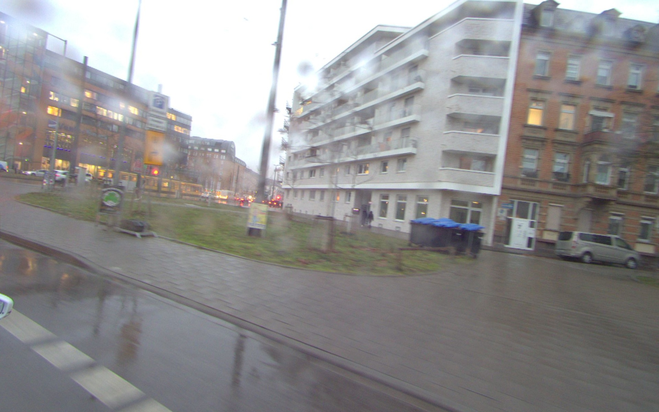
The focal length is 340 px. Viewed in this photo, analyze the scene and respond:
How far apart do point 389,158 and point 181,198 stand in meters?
25.9

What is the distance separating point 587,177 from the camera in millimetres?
25491

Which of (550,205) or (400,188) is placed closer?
(550,205)

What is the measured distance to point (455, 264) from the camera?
1253 cm

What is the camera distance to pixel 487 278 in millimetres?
9922

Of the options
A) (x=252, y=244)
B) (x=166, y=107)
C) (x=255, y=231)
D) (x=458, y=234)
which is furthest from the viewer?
(x=458, y=234)

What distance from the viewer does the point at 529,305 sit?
6804 millimetres

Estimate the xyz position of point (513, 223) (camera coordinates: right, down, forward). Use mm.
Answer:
(14007, 632, 26026)

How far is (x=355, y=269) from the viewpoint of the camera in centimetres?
867

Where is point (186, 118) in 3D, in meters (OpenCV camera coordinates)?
(-4.03, -2.60, 9.44)

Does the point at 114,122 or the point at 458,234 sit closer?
the point at 114,122

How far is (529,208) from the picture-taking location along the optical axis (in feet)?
85.2

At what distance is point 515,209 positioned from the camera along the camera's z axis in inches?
1022

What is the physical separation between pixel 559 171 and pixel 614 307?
22247mm

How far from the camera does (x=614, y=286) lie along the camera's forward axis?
11.2m

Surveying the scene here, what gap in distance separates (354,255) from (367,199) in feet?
97.5

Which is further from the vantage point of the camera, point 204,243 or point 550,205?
point 550,205

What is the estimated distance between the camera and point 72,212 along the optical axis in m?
12.5

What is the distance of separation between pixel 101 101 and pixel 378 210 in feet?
93.5

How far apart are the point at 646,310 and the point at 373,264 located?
6.27 m

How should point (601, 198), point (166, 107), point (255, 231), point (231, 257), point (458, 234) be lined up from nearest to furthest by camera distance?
point (231, 257) → point (166, 107) → point (255, 231) → point (458, 234) → point (601, 198)

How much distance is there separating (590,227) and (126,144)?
1210 inches

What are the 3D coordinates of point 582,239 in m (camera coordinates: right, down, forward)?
(16.37, 1.53, 22.07)
